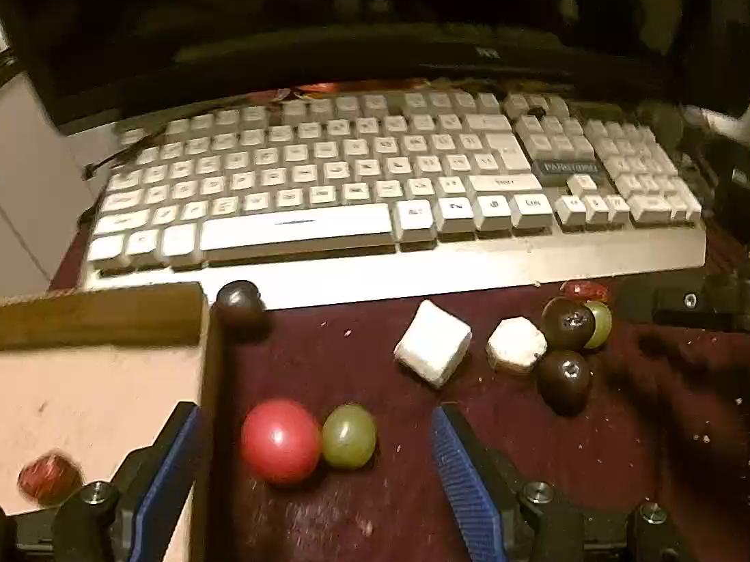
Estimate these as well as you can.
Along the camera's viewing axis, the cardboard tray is 20 centimetres out.
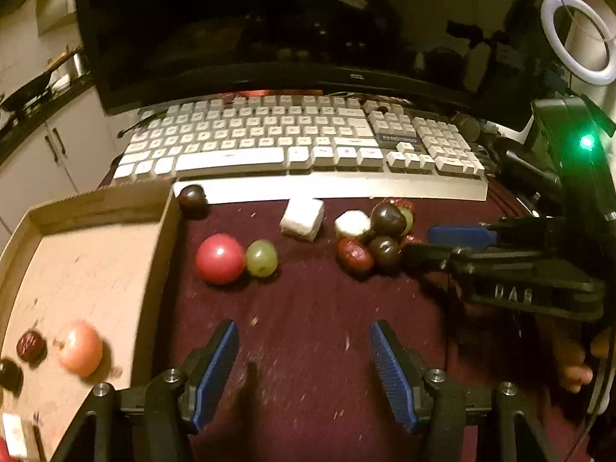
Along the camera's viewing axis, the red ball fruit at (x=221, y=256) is 15 centimetres out.
